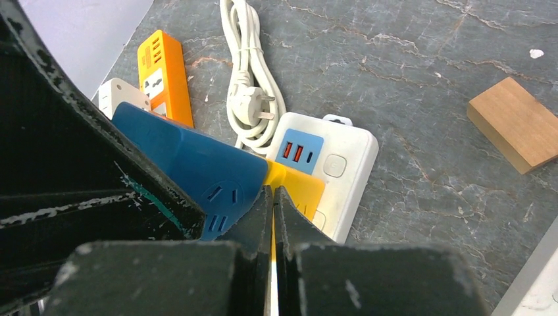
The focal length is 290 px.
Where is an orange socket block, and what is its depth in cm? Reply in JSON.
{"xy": [161, 69], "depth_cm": 33.1}
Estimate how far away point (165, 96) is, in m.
0.315
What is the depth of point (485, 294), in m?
0.168
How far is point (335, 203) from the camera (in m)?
0.195
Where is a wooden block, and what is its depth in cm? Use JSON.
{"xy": [512, 118], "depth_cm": 16.0}
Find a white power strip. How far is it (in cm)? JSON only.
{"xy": [117, 91], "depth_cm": 27.6}
